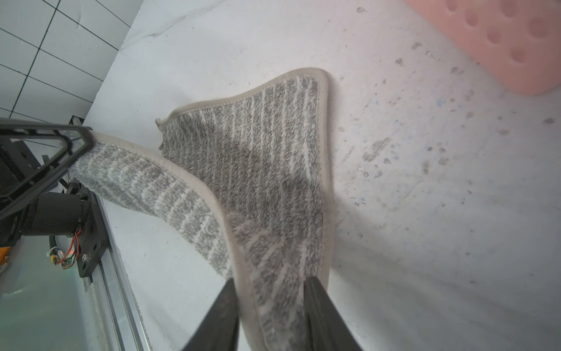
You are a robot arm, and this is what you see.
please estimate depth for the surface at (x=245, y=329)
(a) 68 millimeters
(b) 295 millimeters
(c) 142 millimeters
a

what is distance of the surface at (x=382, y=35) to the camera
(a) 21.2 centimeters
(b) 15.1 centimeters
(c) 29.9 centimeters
b

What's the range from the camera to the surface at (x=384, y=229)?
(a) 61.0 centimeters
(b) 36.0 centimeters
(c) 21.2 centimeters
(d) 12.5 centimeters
d

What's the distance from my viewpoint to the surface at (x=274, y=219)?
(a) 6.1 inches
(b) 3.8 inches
a

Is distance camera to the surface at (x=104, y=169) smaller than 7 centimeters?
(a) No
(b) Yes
a

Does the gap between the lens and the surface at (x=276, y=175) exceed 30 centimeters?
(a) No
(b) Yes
a

